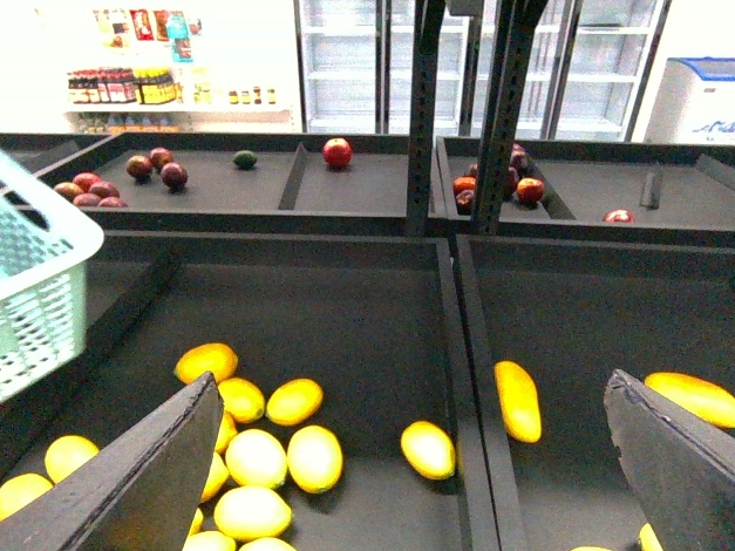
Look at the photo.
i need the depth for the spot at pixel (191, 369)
0.692 meters.
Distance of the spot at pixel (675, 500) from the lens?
0.082 meters.
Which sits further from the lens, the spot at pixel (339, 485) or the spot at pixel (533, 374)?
The spot at pixel (533, 374).
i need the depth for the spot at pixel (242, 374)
0.735 meters.
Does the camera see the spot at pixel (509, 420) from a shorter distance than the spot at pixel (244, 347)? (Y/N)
Y.
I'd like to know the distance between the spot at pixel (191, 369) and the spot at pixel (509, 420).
0.458 meters.
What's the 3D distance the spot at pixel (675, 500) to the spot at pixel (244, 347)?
0.759 meters.
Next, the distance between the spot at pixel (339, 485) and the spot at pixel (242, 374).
0.255 meters.
